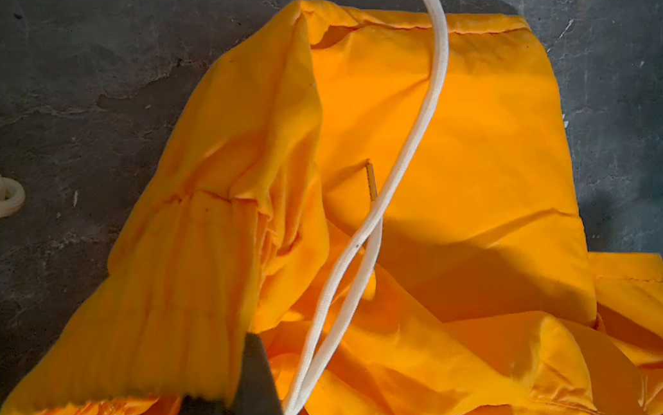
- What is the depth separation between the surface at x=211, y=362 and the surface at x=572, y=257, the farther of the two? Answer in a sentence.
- I'd say 257 millimetres.
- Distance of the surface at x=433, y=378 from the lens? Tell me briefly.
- Somewhere near 227 millimetres.
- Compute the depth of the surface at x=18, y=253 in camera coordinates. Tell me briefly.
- Looks like 137 millimetres.
